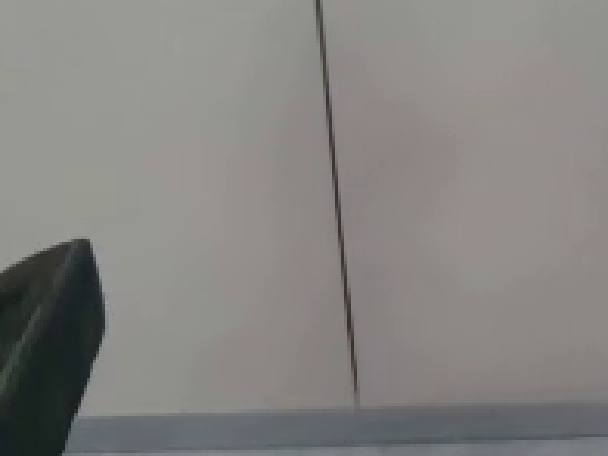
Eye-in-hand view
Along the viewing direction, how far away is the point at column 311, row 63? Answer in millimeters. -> Looks like 616 millimetres.
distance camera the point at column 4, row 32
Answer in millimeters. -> I'd estimate 605 millimetres.
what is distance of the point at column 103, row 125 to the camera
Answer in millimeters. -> The depth is 647 millimetres.
